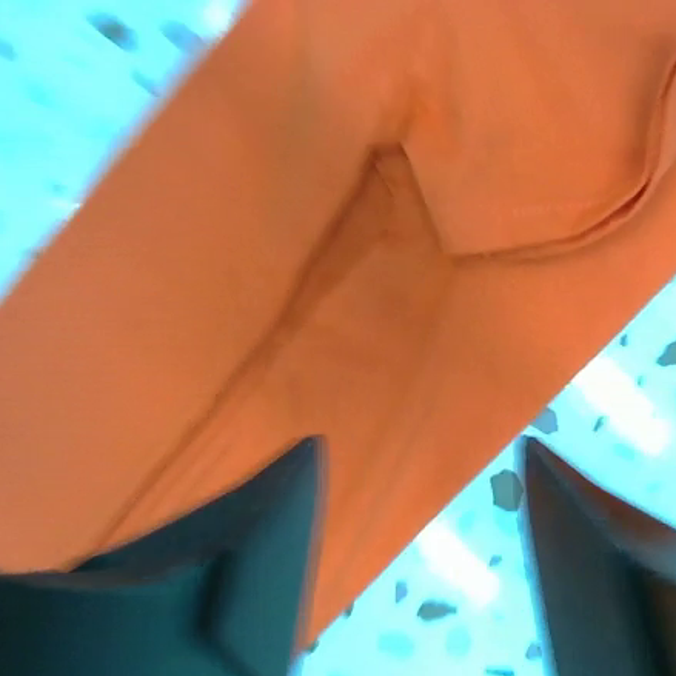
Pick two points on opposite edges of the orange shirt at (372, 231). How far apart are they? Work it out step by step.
True size: about 21.3 cm
Edges: (205, 60), (543, 406)
Size in the image = sqrt((543 - 205)^2 + (406 - 60)^2) = 484 px
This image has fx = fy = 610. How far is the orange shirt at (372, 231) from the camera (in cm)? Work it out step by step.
Distance from the camera = focal length * true size / size in the image = 610 * 21.3 / 484 = 26.8 cm
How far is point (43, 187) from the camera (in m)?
0.272
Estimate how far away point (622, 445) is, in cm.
27.8
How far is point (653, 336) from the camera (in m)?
0.269
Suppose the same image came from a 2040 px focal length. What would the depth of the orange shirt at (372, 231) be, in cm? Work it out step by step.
Distance from the camera = focal length * true size / size in the image = 2040 * 21.3 / 484 = 89.8 cm
